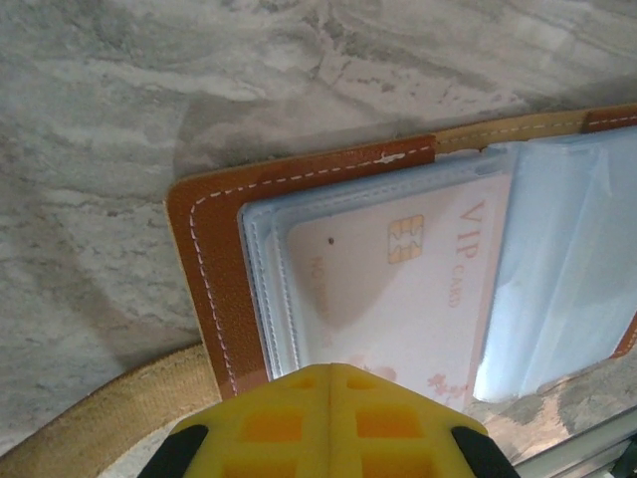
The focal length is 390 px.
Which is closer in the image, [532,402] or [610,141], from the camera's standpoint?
[610,141]

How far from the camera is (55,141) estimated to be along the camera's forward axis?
0.063m

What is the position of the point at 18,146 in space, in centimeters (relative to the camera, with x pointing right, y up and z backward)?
(-4.8, 1.5, -6.1)

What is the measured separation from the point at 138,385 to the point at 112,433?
13 millimetres

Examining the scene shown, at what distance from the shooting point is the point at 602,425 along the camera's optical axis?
25.3cm

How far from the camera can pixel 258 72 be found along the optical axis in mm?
70

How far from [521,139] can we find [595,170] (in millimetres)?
23

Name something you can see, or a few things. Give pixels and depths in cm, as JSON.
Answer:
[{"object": "card holder", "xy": [214, 259], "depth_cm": 7.9}, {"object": "pale credit card", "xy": [398, 289], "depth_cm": 9.5}, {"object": "marbled table", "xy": [119, 119], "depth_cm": 6.5}]

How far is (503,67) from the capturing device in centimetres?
8.8

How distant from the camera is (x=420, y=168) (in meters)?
0.085

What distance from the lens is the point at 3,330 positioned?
0.244 ft

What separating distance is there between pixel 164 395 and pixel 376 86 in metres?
0.084

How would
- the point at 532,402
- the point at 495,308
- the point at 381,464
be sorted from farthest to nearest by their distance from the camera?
the point at 532,402 → the point at 495,308 → the point at 381,464

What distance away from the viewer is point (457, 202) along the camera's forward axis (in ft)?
0.292

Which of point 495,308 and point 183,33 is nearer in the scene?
point 183,33

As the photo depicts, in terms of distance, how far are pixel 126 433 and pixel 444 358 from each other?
8.6 centimetres

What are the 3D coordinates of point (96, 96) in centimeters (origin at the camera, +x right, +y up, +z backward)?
(-3.6, 2.3, -6.2)

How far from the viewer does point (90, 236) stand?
0.237 ft
